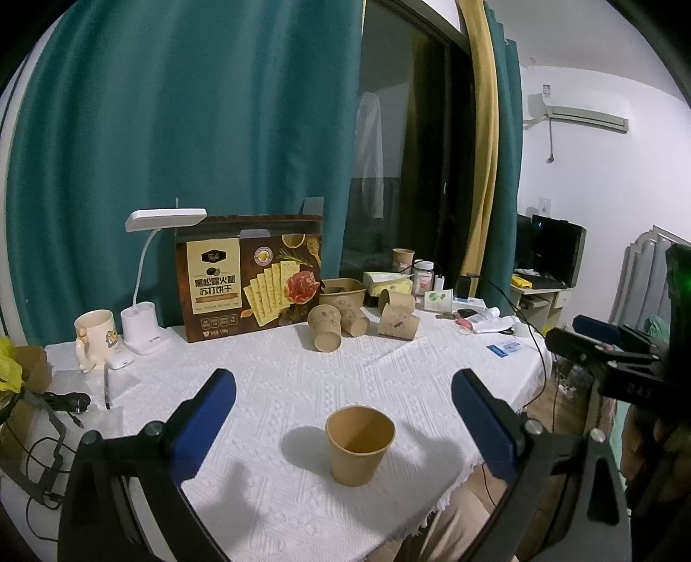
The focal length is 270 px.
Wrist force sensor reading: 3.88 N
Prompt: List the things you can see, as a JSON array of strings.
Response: ["paper cups", "mug", "desk lamp", "cracker box", "tablecloth", "curtains", "window", "air conditioner", "monitor", "cables"]

Prompt: Relative to the camera, is the cracker box at (x=251, y=277) farther off than the white tablecloth at (x=303, y=381)? Answer yes or no.
Response: Yes.

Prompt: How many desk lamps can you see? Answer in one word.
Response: One

Prompt: Say the depth of the plain brown paper cup at (x=359, y=446). (Unit: mm) Digits only.
Response: 287

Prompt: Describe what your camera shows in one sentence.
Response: A gripper is held over a table with a white cloth, where there are several brown paper cups, a mug, a lamp and a cracker box in front of teal curtains.

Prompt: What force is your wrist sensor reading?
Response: My wrist sensor is reading 3.88 N.

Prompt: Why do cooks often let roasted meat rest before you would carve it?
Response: Resting lets the meat hold on to more of its juices when it is cut.

